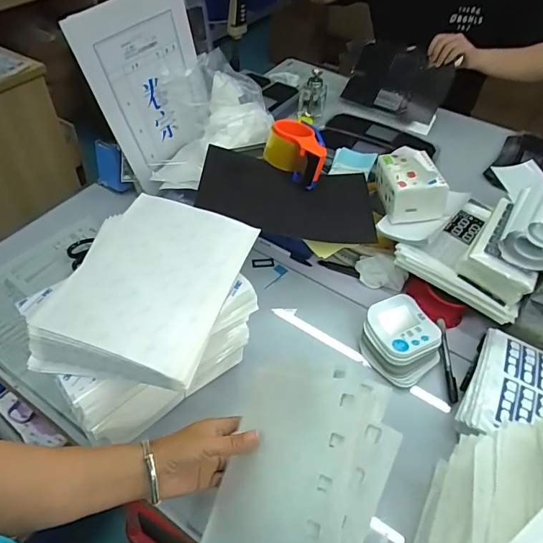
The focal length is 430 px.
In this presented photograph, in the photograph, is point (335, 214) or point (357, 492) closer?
point (357, 492)

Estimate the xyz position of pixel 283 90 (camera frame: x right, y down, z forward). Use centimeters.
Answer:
(2.9, -45.6, 107.0)

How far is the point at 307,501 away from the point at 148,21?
28.99 inches

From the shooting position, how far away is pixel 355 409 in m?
0.397

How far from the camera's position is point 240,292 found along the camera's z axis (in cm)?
51.3

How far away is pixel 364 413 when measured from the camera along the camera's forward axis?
1.279 feet

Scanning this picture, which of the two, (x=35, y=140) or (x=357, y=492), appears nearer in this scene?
(x=357, y=492)

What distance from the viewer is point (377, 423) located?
0.382m

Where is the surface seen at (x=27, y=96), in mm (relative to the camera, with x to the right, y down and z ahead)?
(-678, -488, 1157)

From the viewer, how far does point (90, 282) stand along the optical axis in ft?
1.542

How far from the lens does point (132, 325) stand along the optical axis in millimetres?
438

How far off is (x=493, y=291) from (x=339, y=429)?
0.402 meters

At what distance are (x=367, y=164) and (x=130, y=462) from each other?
65.1 cm

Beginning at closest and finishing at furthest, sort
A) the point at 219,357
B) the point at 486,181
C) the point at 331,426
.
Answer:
the point at 331,426 → the point at 219,357 → the point at 486,181

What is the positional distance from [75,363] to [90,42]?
51.2 cm

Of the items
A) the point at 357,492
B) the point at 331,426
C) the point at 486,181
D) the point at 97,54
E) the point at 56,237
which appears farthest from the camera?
the point at 486,181

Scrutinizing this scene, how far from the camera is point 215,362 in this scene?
573mm

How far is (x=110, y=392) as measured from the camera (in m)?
0.432

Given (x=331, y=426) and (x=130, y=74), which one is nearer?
(x=331, y=426)

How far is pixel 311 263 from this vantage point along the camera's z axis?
78.1 centimetres

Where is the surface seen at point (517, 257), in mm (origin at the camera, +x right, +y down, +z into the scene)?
(347, -20, 613)

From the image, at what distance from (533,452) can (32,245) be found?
0.792 metres

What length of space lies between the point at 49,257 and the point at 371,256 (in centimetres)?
56.8
